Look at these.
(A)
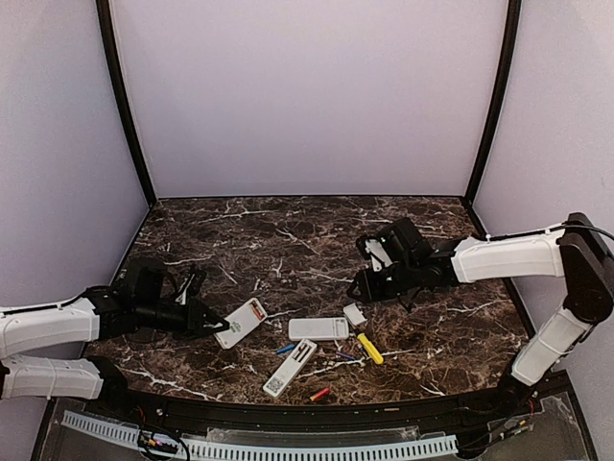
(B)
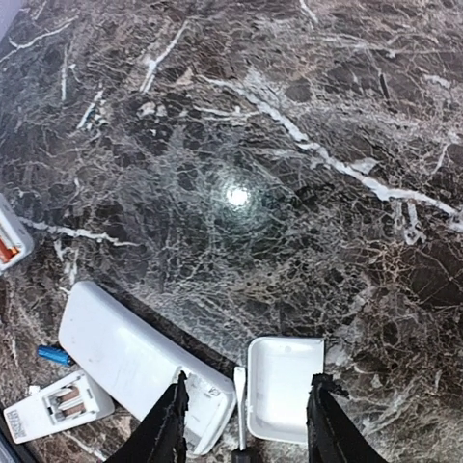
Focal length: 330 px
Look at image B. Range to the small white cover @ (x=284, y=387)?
15.4 cm.
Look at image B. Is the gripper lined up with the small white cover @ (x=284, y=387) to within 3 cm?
Nope.
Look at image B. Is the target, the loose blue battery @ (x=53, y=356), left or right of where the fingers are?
Left.
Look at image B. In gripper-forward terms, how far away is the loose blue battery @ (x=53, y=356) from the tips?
8.8 cm.
